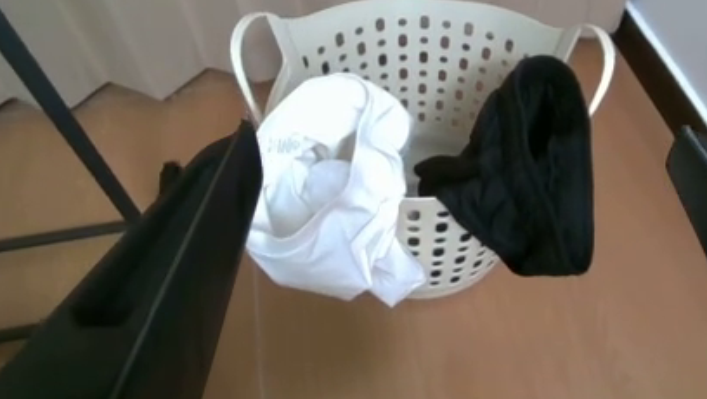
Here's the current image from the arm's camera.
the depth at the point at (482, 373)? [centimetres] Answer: 81.7 cm
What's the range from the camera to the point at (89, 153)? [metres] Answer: 0.715 m
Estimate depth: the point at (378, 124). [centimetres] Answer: 62.0 cm
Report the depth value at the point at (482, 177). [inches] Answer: 23.1 in
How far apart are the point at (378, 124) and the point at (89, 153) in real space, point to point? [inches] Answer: 14.1 in
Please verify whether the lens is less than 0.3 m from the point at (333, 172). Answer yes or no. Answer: No
